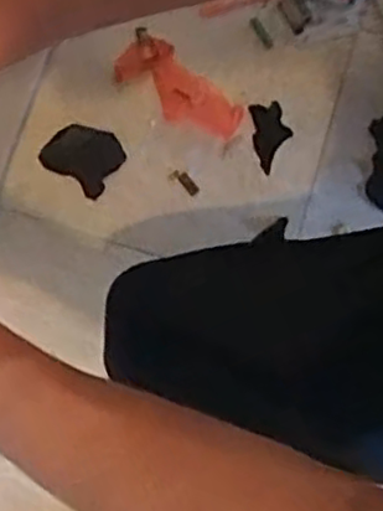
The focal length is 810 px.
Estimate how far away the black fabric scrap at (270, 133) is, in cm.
81.7
